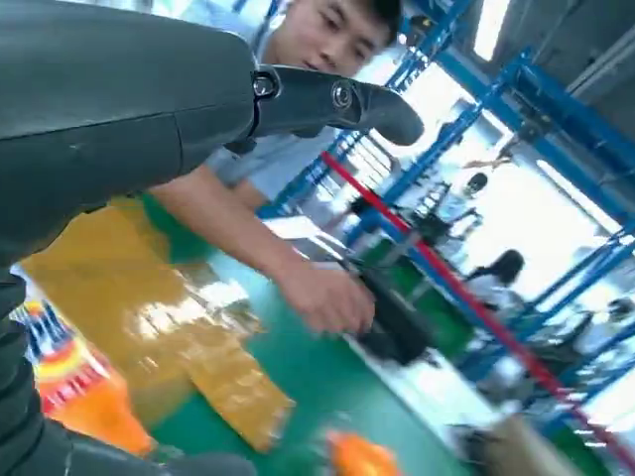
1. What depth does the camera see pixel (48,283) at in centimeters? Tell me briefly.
Maybe 42.9 cm.
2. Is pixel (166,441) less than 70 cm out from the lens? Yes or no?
yes
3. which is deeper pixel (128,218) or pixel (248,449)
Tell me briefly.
Looks like pixel (128,218).
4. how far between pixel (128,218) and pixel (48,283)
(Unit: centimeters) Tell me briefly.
Roughly 21.6 cm in a straight line.
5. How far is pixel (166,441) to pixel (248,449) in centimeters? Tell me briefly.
About 9.8 cm apart.
